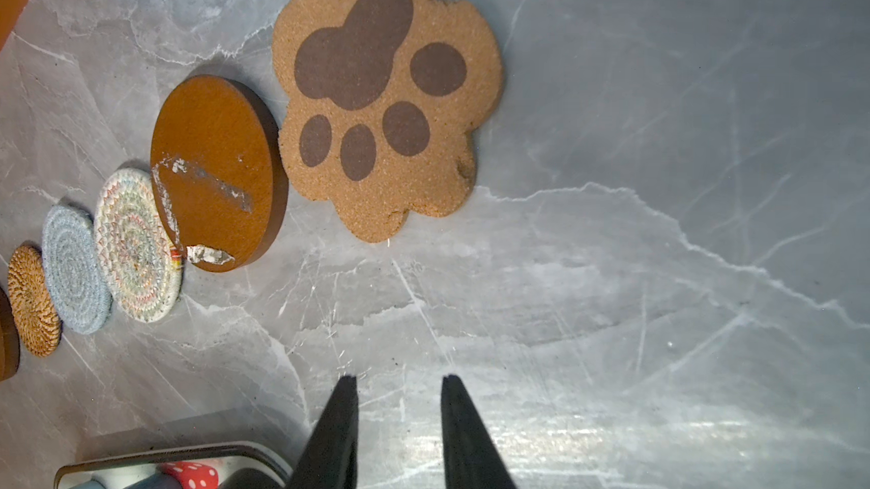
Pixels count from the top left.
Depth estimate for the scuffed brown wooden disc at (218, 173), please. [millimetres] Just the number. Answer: 198
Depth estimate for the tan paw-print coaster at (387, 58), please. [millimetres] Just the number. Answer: 150
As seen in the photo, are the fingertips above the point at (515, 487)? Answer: yes
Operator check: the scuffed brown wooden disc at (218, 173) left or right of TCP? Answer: left
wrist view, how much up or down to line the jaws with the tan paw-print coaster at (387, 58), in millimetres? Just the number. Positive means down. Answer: -71
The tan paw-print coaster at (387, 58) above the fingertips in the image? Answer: yes
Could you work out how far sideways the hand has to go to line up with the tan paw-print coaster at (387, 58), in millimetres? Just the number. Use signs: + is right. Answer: -6
